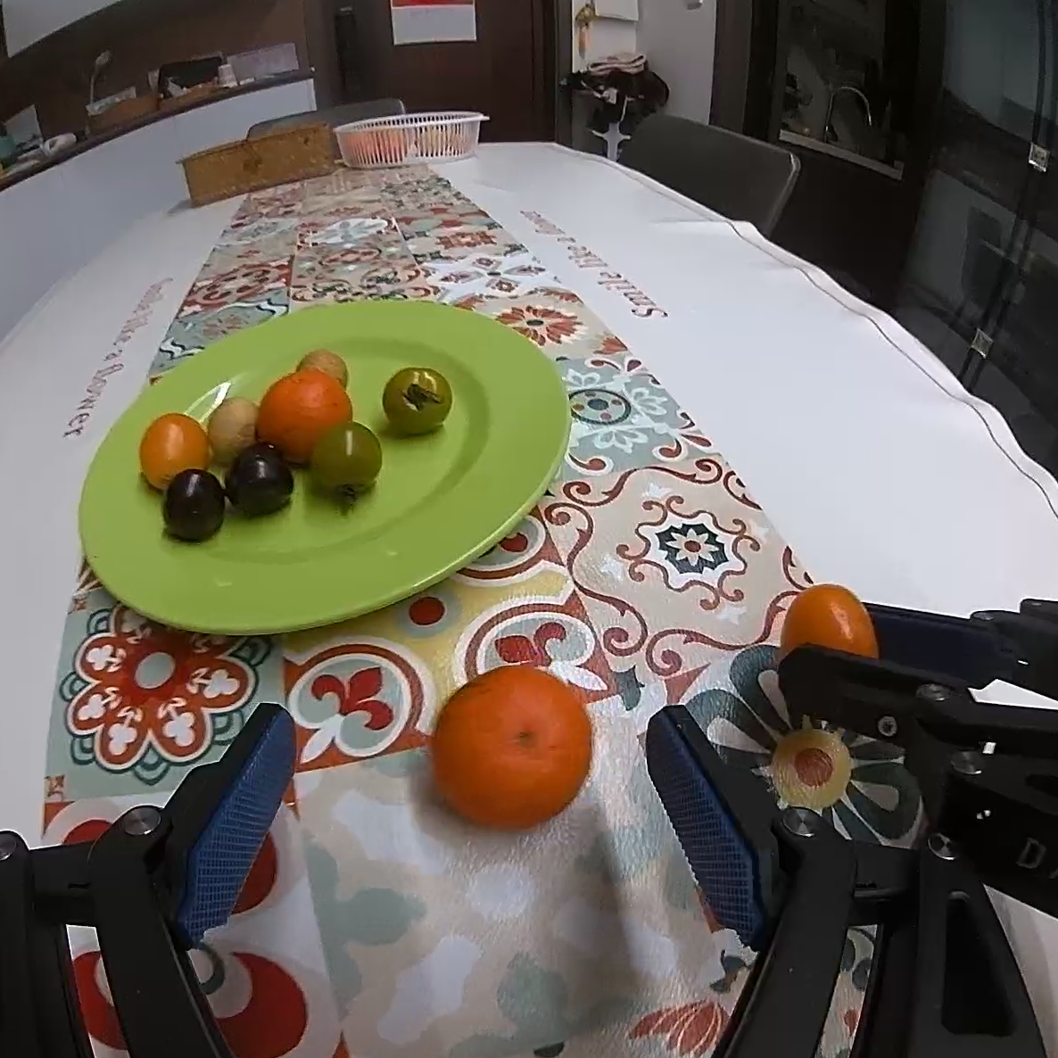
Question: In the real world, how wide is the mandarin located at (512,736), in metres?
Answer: Around 0.040 m across.

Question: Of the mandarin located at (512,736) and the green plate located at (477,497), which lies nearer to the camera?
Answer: Pretty sure it's the mandarin.

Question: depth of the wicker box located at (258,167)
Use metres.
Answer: Depth: 0.670 m.

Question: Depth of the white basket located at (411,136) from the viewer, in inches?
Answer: Approximately 25.8 in.

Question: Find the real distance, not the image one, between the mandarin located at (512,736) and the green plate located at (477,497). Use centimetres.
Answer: It's about 9.1 cm.

